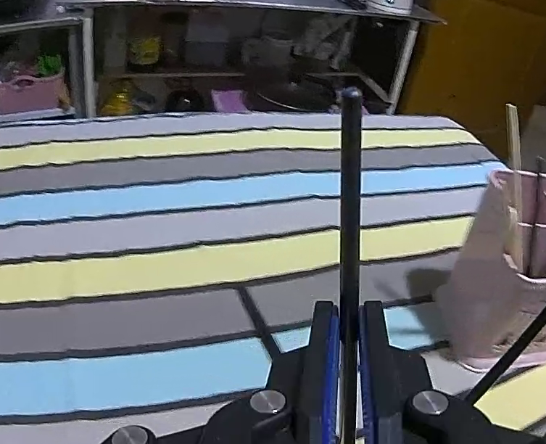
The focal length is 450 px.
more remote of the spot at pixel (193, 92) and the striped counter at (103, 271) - the spot at pixel (193, 92)
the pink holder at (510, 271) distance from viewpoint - 0.274 metres
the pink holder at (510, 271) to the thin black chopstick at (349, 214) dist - 0.231 metres
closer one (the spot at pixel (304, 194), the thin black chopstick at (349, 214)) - the thin black chopstick at (349, 214)
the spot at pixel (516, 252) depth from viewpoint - 0.282 metres
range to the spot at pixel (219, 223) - 0.440 metres
